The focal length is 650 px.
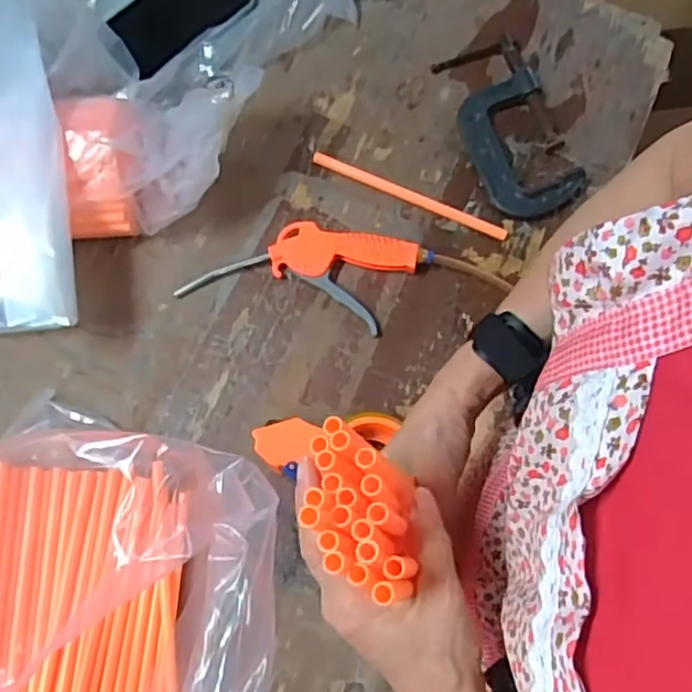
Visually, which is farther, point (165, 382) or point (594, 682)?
point (165, 382)

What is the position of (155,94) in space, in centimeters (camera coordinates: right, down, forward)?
(-18.9, -24.7, 68.2)

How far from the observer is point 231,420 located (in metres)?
0.60

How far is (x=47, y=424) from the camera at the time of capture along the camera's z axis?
59.9 cm

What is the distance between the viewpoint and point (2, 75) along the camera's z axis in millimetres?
608

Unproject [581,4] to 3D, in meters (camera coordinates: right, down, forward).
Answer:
(0.246, -0.351, 0.721)

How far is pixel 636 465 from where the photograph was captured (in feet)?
0.79

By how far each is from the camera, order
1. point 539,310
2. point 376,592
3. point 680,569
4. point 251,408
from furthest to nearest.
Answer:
point 251,408 → point 539,310 → point 376,592 → point 680,569

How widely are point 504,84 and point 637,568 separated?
22.66 inches

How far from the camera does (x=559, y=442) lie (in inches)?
11.43

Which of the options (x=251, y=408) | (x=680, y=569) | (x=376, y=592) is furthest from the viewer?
(x=251, y=408)

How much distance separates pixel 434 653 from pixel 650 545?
0.424 feet

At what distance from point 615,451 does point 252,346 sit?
42.1 centimetres

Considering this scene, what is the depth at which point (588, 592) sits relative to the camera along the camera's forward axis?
0.762ft

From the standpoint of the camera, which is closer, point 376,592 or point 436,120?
point 376,592

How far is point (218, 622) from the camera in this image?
350 millimetres

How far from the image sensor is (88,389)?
0.62 meters

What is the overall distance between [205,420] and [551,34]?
1.729 feet

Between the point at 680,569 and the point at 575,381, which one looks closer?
the point at 680,569

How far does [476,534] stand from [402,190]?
368 mm

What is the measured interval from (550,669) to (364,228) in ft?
1.62

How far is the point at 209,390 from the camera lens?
2.007ft

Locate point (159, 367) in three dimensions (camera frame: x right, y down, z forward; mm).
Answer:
(-177, 23, 623)
